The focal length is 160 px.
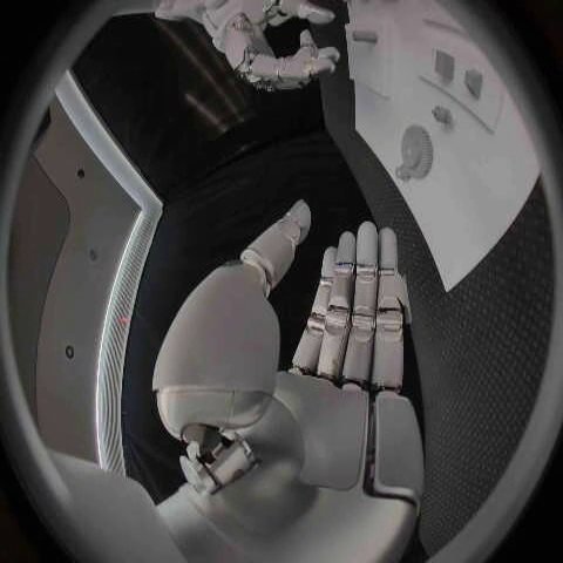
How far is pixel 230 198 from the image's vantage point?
3.840ft

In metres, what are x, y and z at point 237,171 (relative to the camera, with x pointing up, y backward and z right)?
(0.798, -1.280, -0.426)

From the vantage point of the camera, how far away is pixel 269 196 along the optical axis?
107.9 centimetres

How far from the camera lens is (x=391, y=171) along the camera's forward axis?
23.2 cm

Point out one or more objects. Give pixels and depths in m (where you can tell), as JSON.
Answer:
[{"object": "pale wall panel", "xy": [65, 294]}, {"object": "dark floor", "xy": [224, 176], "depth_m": 1.305}, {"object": "bright curved light strip", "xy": [122, 305]}]

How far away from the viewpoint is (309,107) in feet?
3.16

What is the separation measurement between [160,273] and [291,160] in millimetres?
1347

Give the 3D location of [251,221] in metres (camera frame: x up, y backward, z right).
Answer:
(0.329, -1.037, -0.223)

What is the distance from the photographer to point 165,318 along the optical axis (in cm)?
93.4

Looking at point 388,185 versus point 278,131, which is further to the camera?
point 278,131

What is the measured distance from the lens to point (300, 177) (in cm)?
107.8

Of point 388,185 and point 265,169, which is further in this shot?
point 265,169

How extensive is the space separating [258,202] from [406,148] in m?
1.05

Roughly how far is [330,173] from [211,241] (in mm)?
950

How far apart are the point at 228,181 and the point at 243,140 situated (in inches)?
12.77

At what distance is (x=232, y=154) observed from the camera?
4.123ft

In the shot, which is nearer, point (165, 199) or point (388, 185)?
point (388, 185)

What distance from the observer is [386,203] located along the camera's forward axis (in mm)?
286
